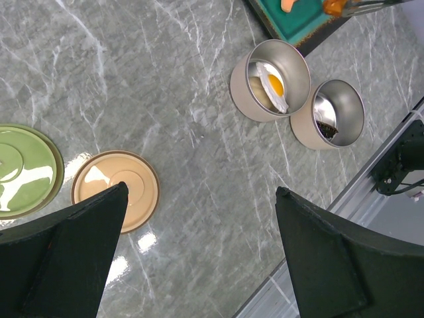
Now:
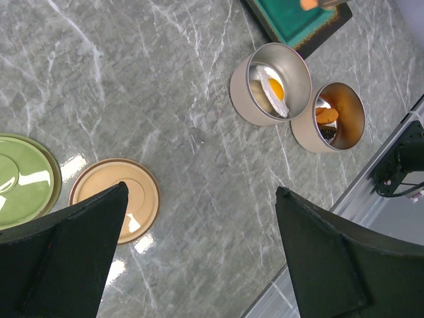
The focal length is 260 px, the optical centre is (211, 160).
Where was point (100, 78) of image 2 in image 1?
[103, 72]
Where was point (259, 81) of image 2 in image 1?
[258, 77]
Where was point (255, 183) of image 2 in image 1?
[254, 178]
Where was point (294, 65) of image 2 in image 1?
[294, 62]
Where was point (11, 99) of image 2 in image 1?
[17, 91]
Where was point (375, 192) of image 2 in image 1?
[375, 190]
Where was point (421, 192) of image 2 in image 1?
[422, 191]
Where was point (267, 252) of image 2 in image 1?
[266, 246]
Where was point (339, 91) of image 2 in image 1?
[339, 89]
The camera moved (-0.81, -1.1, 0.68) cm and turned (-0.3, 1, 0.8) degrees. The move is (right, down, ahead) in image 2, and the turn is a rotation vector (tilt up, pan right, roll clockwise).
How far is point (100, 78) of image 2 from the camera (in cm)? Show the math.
In image 1: (103, 72)
Lens distortion: small
With the camera's turn undone = (103, 72) rotated by (0.3, -1, -0.8) degrees = (96, 71)
Disparity in y = 71 - 78 = -7 px, too small to triangulate
Depth ≈ 34.5 cm
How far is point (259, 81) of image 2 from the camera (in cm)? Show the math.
In image 1: (258, 77)
Lens distortion: small
With the camera's turn undone = (258, 77) rotated by (0.3, -1, -0.8) degrees = (252, 75)
Disparity in x = 252 - 259 = -7 px, too small to triangulate
Depth ≈ 38.5 cm
